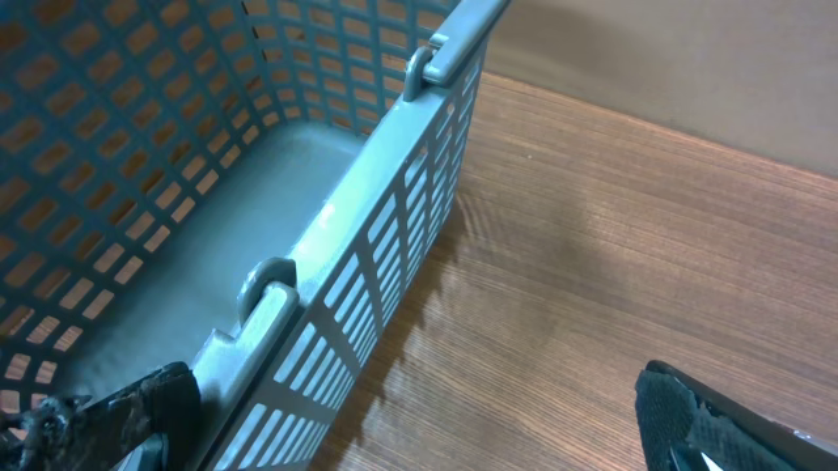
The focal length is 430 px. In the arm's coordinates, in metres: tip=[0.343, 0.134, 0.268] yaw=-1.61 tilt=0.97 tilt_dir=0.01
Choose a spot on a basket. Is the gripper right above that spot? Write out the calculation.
Basket: pixel (214, 113)
Where the gripper would land: (441, 449)
Offset right in the image ≈ -0.215 m
Offset up in the image ≈ 0.287 m
Image right, in the arm's axes = (cos(yaw), sin(yaw)) = (cos(-1.61), sin(-1.61)) = (-0.039, -0.999)
Image up, in the arm's axes = (-sin(yaw), cos(yaw)) = (0.999, -0.039)
Move = offset right × image right + offset up × image up = -0.215 × (-0.039, -0.999) + 0.287 × (0.999, -0.039) = (0.295, 0.204) m
New position = tip + move = (0.343, 0.134) + (0.295, 0.204) = (0.638, 0.338) m
Length of the move = √(0.295² + 0.204²) = 0.359 m
Lined up (within 0.02 m)? 0.359 ≥ 0.02, so no
